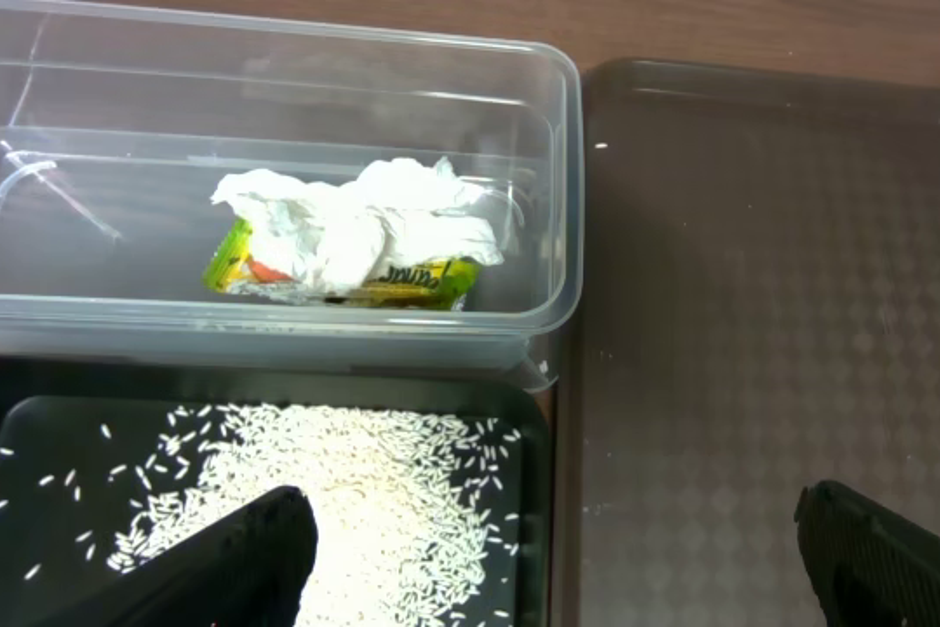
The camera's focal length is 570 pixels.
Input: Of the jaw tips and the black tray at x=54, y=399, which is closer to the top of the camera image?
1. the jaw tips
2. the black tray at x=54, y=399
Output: 2. the black tray at x=54, y=399
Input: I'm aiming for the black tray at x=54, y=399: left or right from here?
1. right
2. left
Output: 2. left
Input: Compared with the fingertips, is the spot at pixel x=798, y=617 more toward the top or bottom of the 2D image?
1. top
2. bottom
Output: 2. bottom
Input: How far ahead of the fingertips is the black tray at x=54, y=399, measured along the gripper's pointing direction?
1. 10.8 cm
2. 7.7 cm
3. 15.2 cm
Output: 3. 15.2 cm
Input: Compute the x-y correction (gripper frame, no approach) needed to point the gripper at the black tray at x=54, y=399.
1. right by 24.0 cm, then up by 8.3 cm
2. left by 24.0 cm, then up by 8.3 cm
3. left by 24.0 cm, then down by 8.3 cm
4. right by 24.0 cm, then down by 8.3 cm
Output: 3. left by 24.0 cm, then down by 8.3 cm
